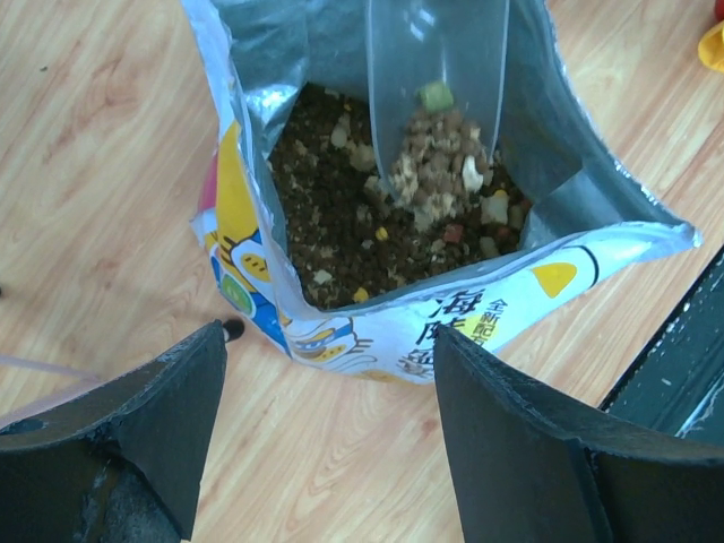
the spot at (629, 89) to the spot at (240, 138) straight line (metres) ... 0.42
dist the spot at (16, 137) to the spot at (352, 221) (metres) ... 0.37
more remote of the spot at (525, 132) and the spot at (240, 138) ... spot at (525, 132)
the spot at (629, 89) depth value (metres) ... 0.46
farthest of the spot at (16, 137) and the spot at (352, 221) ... spot at (16, 137)
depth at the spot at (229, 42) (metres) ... 0.17
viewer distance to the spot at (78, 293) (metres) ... 0.47
